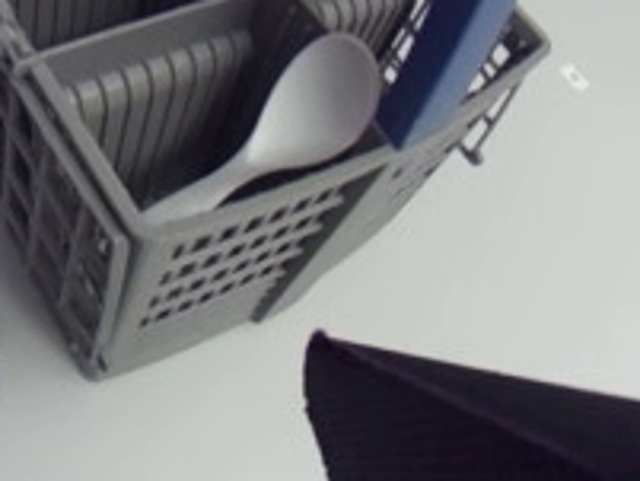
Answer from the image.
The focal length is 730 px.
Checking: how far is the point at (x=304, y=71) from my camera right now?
17.9 cm
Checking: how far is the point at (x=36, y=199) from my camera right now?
17.1 cm
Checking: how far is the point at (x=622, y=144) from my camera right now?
40.4 cm
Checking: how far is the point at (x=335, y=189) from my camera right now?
17.3 cm
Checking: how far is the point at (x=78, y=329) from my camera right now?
20.0 cm
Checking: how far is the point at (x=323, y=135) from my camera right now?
18.3 cm
